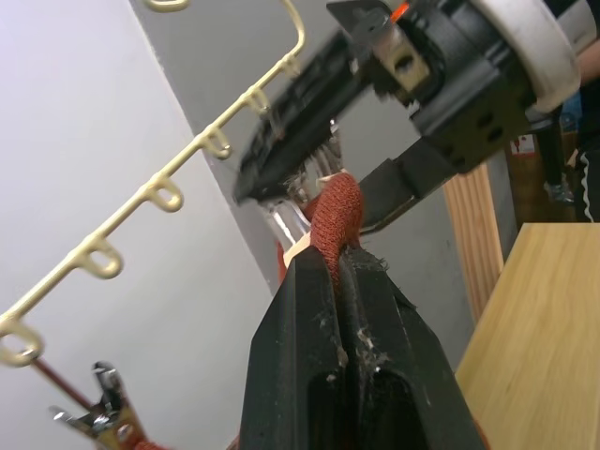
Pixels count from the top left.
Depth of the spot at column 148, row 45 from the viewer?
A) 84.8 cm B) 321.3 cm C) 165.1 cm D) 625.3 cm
A) 84.8 cm
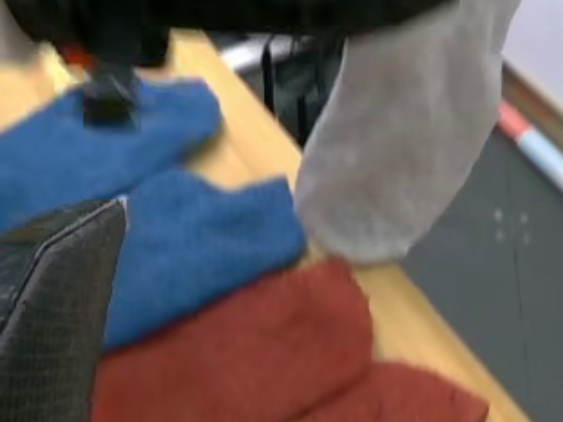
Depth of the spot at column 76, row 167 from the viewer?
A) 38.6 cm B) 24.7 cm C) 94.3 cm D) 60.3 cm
A) 38.6 cm
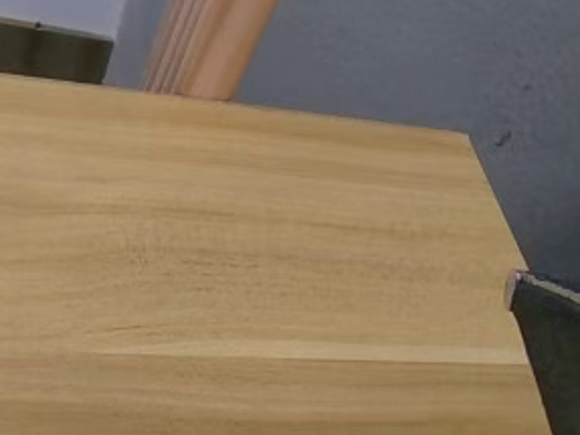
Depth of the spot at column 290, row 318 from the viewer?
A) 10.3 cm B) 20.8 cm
B) 20.8 cm
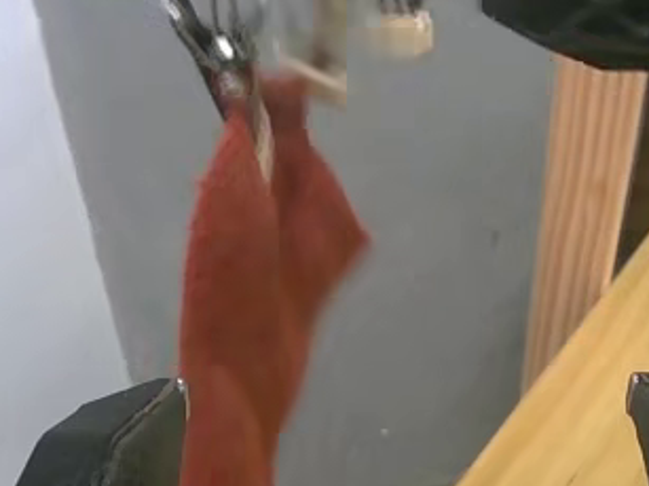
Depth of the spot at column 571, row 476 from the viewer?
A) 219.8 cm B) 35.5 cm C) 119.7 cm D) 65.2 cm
B) 35.5 cm
